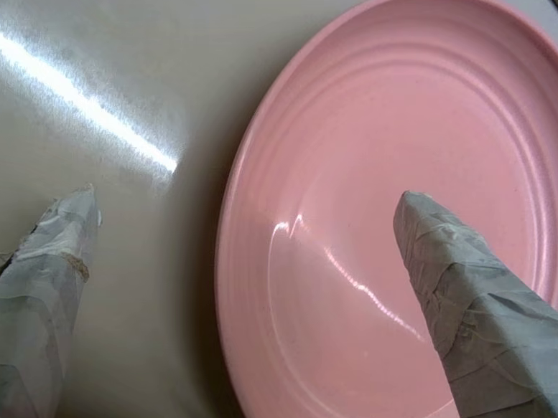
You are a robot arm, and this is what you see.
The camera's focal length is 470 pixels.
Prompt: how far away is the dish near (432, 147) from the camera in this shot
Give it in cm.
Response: Approx. 20.4 cm

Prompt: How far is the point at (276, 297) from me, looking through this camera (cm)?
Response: Approx. 16.4 cm

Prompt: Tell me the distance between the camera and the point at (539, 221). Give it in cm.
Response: Approx. 24.0 cm

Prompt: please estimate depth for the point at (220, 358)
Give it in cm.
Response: Approx. 15.6 cm

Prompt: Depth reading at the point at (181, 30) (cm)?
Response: Approx. 14.7 cm

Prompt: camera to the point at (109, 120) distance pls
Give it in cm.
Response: Approx. 13.6 cm

